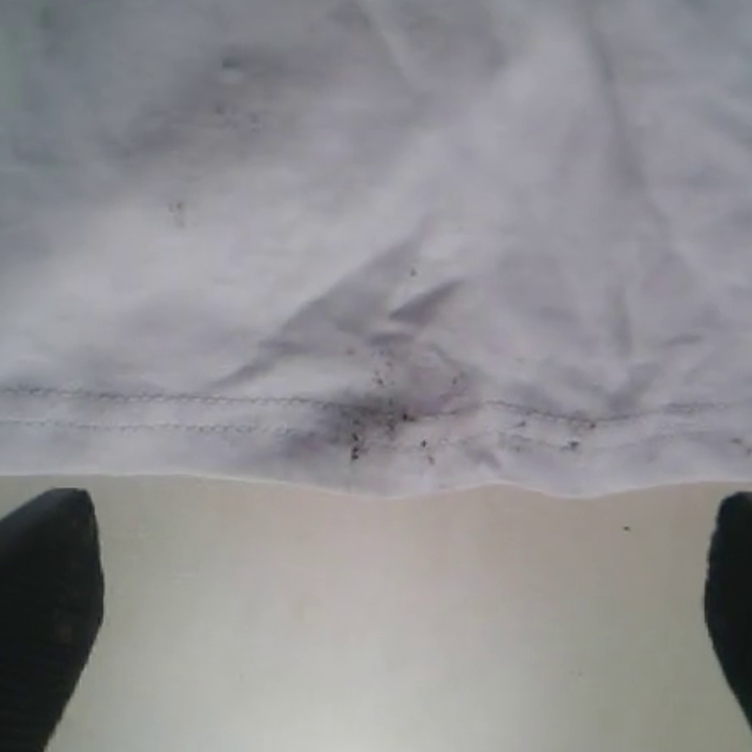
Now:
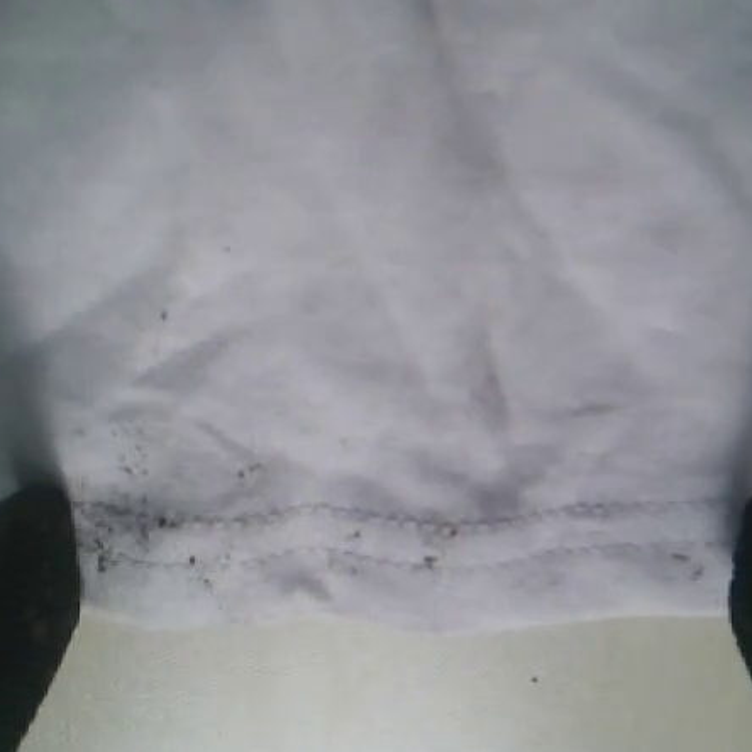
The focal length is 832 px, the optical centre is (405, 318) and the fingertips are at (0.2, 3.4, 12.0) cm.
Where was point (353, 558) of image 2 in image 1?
[519, 440]
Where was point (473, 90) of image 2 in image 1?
[631, 125]
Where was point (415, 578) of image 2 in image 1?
[563, 456]
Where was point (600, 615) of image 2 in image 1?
[680, 480]
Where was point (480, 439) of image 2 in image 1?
[613, 361]
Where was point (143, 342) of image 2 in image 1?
[397, 291]
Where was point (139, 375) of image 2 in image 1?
[392, 312]
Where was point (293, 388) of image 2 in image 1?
[491, 323]
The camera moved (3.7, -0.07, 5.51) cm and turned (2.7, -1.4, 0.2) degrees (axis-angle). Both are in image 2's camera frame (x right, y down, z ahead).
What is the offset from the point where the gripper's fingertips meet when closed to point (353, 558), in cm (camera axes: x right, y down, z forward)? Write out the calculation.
Match in image 1: (519, 440)
Lens distortion: small
Corrected for the turn = (519, 440) rotated by (-2.7, 1.4, -0.2) degrees = (541, 480)
Parallax in x = 541 - 353 = 188 px
Pixels from centre = 541 - 405 = 136 px
Depth = (focal length × move right - pixels from centre × move ahead) / parallax = (832 × 3.7 - 136 × 5.51) / 188 = (3078.4 - 749.36) / 188 = 2329.04 / 188 = 12.4 cm
Right of the camera = (x - centre x) × depth / focal length = (353 - 405) × 12.4 / 832 = -0.8 cm
Down from the camera = (y - centre y) × depth / focal length = (558 - 318) × 12.4 / 832 = 3.6 cm
From the fingertips = (right, down, depth) - fingertips = (-0.8, 3.6, 12.4) - (0.2, 3.4, 12.0) = (-1.0, 0.2, 0.4) cm
Between the fingers? yes
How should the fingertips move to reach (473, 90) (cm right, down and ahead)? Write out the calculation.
Match in image 1: (631, 125)
Lens distortion: small
Corrected for the turn = (631, 125) rotated by (-2.7, 1.4, -0.2) degrees = (650, 164)
Parallax in x = 650 - 473 = 177 px
Pixels from centre = 650 - 405 = 245 px
Depth = (focal length × move right - pixels from centre × move ahead) / parallax = (832 × 3.7 - 245 × 5.51) / 177 = (3078.4 - 1349.95) / 177 = 1728.45 / 177 = 9.8 cm
Right of the camera = (x - centre x) × depth / focal length = (473 - 405) × 9.8 / 832 = 0.8 cm
Down from the camera = (y - centre y) × depth / focal length = (90 - 318) × 9.8 / 832 = -2.7 cm
From the fingertips = (right, down, depth) - fingertips = (0.8, -2.7, 9.8) - (0.2, 3.4, 12.0) = (0.6, -6.1, -2.2) cm
Between the fingers? no
